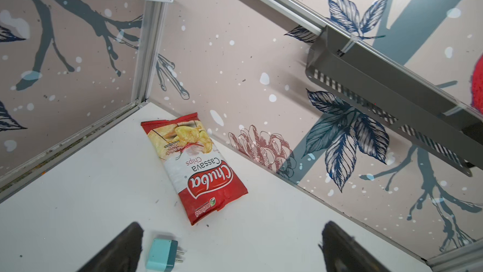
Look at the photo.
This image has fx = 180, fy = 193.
Viewing the camera frame through a mirror by mistake, on which side of the gripper would the teal plug near (162, 255) seem to be, right or left?
right
Seen from the camera, to align the gripper with the teal plug near (162, 255), should I move the gripper right or left?
left
